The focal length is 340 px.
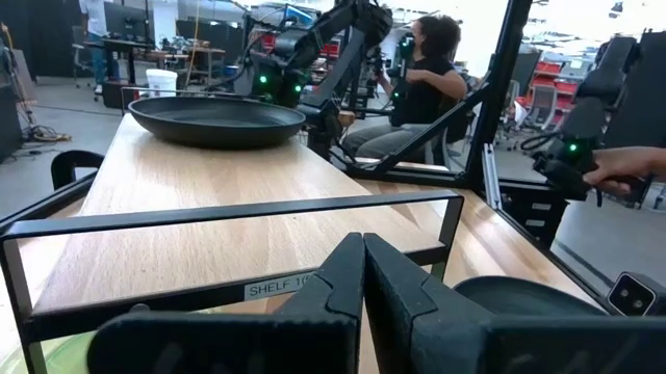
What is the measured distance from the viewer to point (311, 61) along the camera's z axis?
631 millimetres

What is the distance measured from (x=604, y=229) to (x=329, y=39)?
4.25 metres

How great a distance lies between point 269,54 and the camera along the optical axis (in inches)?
24.56

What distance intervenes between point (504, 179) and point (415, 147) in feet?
0.91

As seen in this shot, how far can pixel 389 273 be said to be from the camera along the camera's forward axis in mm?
75

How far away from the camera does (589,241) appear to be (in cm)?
331.7

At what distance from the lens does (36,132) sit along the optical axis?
12.137 feet

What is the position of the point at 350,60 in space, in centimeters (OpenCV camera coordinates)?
(3.1, -28.3, 73.3)

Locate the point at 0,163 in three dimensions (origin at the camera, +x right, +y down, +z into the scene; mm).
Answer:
(-3070, -247, 3057)

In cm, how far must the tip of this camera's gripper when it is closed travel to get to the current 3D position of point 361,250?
2.1

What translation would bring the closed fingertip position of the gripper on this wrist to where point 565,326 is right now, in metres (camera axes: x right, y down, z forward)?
(0.014, -0.005, -0.075)

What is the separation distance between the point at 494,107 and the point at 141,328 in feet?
2.77

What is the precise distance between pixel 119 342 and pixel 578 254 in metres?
3.77

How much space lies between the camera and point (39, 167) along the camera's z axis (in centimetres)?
307.0

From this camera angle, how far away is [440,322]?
5.5 cm

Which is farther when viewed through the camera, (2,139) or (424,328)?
(2,139)

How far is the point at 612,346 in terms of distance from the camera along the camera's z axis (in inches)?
1.40

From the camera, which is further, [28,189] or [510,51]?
[28,189]

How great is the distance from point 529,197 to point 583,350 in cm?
93.4

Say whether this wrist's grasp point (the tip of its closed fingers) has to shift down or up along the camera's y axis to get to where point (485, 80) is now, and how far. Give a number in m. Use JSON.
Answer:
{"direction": "up", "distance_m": 0.265}

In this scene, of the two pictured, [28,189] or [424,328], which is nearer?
[424,328]

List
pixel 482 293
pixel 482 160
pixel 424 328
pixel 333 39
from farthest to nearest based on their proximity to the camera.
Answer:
pixel 482 160 > pixel 333 39 > pixel 482 293 > pixel 424 328

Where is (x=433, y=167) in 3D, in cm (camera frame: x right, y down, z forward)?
(26.4, -6.2, 91.2)

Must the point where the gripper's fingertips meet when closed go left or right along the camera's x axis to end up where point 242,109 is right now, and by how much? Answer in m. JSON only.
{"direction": "left", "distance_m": 0.142}

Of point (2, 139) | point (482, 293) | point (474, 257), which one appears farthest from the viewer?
point (2, 139)

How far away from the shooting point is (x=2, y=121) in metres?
3.24

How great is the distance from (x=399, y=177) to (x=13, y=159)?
13.104 feet
